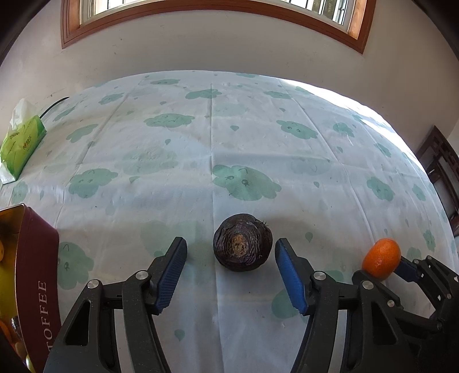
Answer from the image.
- grip width for the dark wrinkled fruit located at (x=243, y=241): 0.04 m
